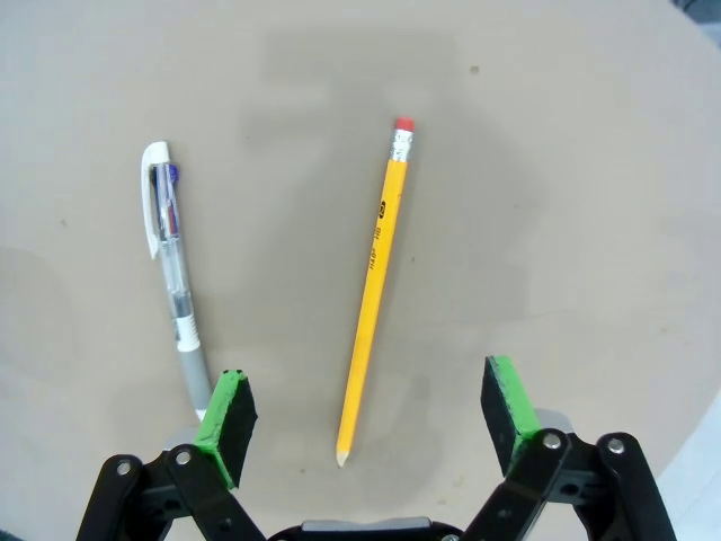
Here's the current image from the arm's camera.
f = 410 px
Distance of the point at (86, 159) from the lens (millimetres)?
148 mm

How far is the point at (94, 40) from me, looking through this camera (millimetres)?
128 mm

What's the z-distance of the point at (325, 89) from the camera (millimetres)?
148 mm

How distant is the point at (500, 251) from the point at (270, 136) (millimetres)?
112 mm

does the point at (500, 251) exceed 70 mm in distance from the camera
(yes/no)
yes

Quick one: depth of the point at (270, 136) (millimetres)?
154 mm

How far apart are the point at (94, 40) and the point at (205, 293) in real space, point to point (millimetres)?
129 mm

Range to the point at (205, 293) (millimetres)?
176 mm

